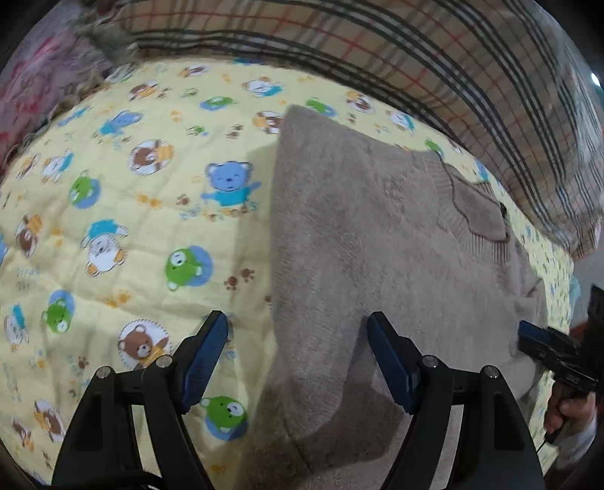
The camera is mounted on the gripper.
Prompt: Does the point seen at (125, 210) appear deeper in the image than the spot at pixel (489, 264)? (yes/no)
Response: No.

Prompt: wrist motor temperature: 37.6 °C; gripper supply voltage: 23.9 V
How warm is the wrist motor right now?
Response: 37.6 °C

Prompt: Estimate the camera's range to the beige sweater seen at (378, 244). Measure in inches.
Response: 4.7 inches or so.

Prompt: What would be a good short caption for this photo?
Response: Gripper over a knit garment on cartoon-print fabric

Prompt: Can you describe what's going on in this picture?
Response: A grayish-brown knit garment is spread out on a pale yellow fabric printed with cartoon animals, with a plaid item behind it. Black gripper jaws with blue inner pads reach in from the bottom, and a hand holds another black device at the right edge.

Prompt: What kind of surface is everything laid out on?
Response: Pale yellow fabric with cartoon animals

